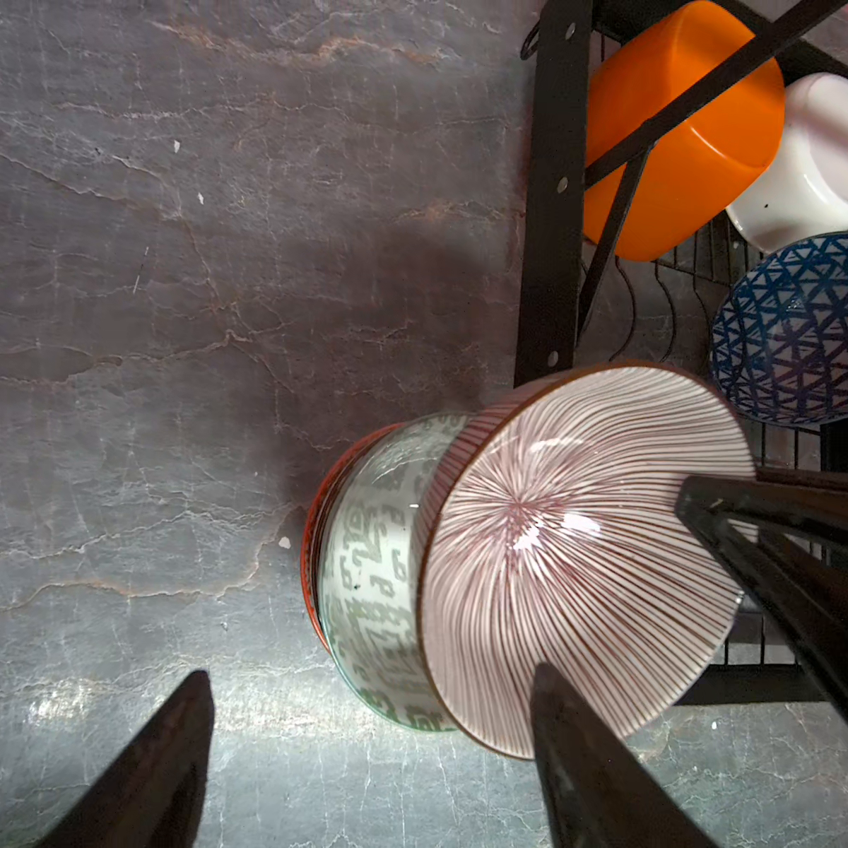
distance, fingertips to the white bowl at (822, 186): 410 millimetres.
